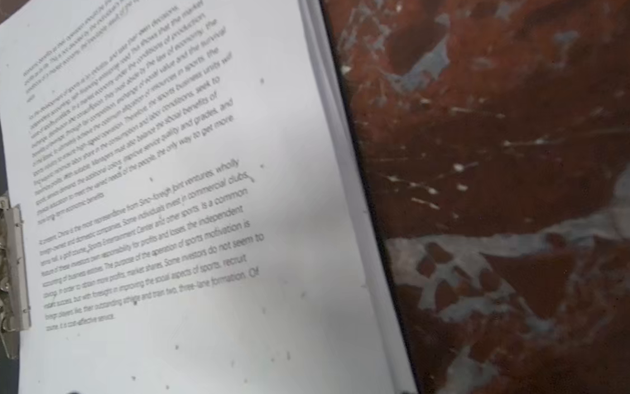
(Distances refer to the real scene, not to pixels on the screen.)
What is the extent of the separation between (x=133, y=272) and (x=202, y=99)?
81mm

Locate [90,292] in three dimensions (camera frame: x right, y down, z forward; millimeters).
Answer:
(-113, 45, 172)

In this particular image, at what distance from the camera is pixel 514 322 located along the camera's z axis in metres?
0.11

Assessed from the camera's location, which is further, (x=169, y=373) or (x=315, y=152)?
(x=169, y=373)

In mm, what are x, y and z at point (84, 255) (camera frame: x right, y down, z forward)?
(-119, 28, 175)

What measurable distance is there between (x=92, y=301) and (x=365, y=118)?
15.2cm

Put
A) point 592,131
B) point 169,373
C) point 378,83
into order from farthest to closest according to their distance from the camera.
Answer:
point 169,373 → point 378,83 → point 592,131

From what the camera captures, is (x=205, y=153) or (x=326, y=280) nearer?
(x=326, y=280)

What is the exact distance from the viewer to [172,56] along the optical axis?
6.25 inches

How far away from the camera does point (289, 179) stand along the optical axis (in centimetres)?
13.3

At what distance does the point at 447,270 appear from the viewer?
120 millimetres

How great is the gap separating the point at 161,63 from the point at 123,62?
28 millimetres

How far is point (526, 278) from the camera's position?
4.44 inches

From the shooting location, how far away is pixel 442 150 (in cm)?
12.2

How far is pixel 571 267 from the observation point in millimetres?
110

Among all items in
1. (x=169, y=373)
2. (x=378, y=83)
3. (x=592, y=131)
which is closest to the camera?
(x=592, y=131)

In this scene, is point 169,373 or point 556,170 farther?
point 169,373

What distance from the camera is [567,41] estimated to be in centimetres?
11.3

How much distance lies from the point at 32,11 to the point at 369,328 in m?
0.25

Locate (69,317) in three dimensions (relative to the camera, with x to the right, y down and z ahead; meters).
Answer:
(-0.129, 0.059, 0.177)

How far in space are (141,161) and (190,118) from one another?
0.110 ft

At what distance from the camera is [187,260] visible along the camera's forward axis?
0.495 feet
